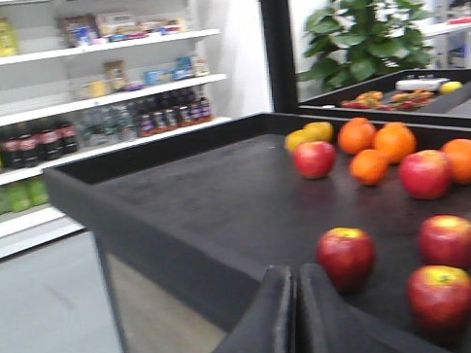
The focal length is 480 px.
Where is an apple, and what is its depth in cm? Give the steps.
Location: (346, 249)
Opposite edges: (345, 228), (345, 292)
Apparent size = 292 - 228 = 64 px
Physical size ~ 8.3 cm
Distance = focal length * physical size / apparent size = 480 * 8.3 / 64 = 62.3 cm
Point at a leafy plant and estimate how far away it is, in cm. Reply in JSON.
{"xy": [365, 36], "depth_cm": 285.6}
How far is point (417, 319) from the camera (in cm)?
51.2
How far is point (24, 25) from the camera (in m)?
2.732
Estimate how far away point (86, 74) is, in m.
3.011
